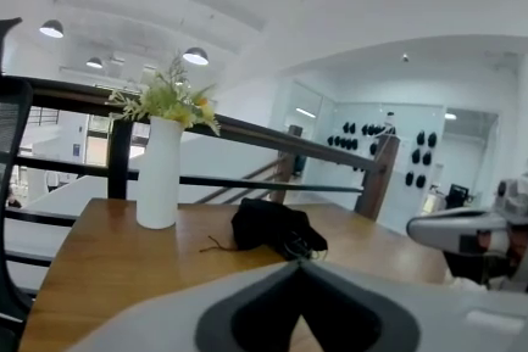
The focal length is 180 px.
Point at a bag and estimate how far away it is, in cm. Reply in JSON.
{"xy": [273, 227], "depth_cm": 44.1}
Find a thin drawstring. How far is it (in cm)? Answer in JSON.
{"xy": [217, 245], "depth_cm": 40.1}
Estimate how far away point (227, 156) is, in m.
2.153
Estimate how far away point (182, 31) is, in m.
3.384
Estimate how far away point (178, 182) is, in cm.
42.3
